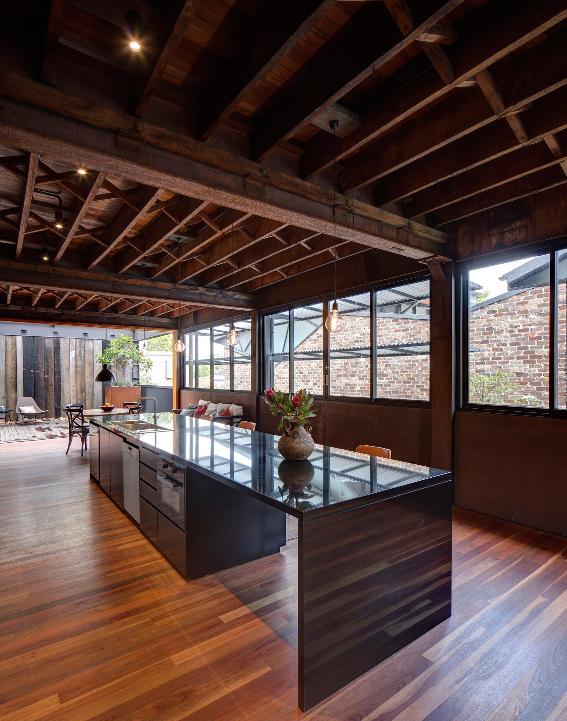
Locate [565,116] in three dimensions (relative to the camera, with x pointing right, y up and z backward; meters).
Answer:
(1.60, 1.38, -2.20)

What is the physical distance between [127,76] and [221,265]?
159 inches

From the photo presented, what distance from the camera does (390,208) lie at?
136 inches

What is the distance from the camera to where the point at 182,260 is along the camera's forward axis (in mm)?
4988

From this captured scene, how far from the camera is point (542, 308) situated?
3.49 m

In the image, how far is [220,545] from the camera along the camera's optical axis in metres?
2.70

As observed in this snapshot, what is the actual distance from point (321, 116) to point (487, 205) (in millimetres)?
1842

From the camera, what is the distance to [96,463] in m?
4.91

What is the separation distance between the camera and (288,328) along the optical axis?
656 cm

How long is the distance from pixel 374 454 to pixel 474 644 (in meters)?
1.27

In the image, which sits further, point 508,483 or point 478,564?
point 508,483

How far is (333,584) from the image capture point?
5.52ft

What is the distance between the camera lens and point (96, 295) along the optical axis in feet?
21.6

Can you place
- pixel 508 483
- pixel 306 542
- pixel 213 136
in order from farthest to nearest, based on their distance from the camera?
pixel 508 483
pixel 213 136
pixel 306 542

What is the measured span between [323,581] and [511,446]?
2.77 m

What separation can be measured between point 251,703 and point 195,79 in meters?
3.09

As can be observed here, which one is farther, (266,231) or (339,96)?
(266,231)

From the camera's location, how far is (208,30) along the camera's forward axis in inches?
72.7

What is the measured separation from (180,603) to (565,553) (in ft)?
9.45

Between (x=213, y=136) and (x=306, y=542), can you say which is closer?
(x=306, y=542)

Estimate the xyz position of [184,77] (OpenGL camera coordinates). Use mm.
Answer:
(-548, 1565, -2137)

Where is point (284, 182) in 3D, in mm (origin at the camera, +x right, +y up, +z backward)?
(8, 1272, -2760)

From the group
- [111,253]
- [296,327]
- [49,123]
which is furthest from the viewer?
[296,327]
